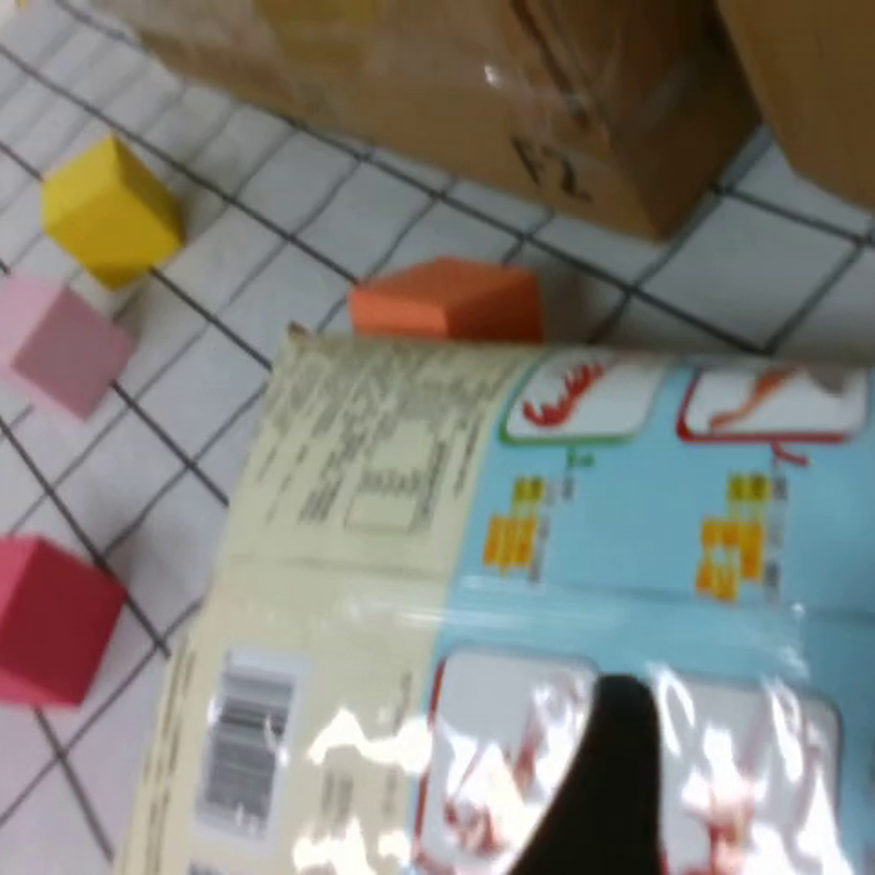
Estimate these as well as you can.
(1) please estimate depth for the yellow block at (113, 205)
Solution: 38.2cm
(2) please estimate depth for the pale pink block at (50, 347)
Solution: 35.6cm
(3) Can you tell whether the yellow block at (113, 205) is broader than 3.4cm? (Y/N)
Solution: Y
